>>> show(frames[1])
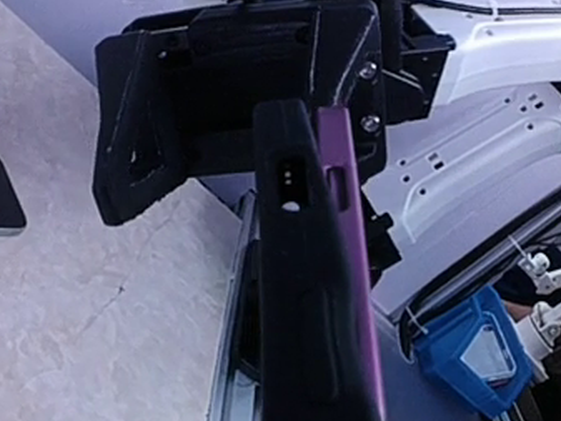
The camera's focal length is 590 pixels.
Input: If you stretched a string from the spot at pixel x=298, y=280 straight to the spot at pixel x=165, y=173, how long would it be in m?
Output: 0.140 meters
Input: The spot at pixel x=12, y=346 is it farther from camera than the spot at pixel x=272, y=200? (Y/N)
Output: Y
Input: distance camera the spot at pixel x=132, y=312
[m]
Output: 0.414 meters
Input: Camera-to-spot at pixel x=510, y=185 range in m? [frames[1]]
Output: 0.724 meters
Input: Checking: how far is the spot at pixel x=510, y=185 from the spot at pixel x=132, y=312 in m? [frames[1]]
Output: 0.521 meters
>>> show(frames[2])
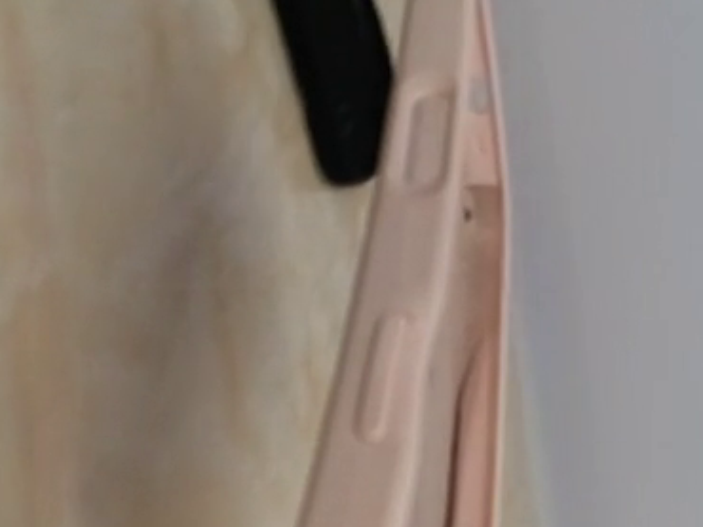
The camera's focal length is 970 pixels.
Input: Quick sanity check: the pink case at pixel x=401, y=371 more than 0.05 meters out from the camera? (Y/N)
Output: Y
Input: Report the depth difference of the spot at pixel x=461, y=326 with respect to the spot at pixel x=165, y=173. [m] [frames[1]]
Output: 0.568 meters
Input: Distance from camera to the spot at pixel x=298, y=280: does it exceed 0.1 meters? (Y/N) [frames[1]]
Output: N
